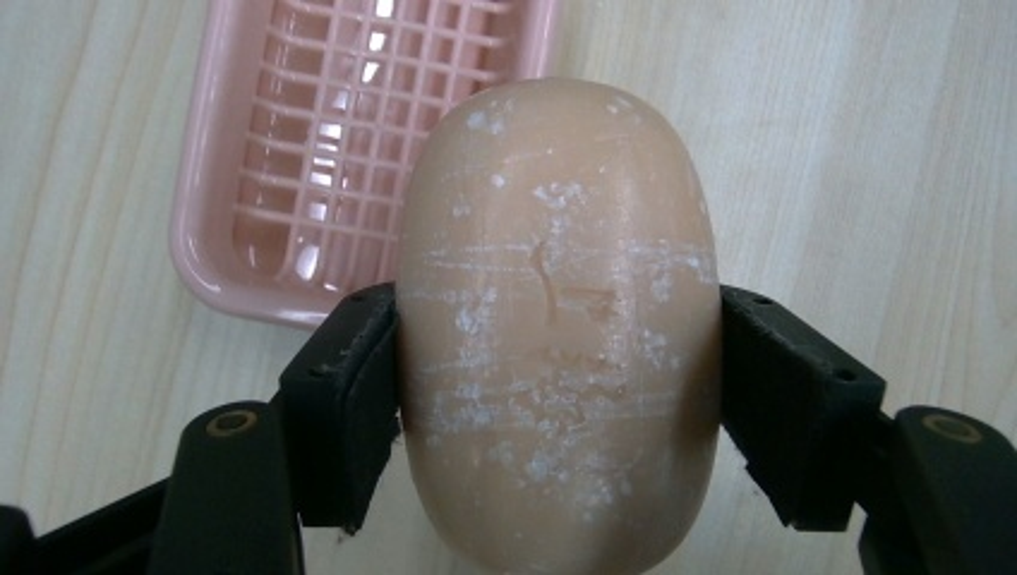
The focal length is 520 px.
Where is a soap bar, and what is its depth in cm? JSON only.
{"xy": [560, 293], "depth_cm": 7.5}
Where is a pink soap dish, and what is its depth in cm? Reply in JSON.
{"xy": [334, 77], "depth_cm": 14.9}
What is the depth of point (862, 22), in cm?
16.2
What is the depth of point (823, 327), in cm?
16.2
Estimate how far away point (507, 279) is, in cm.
7.6
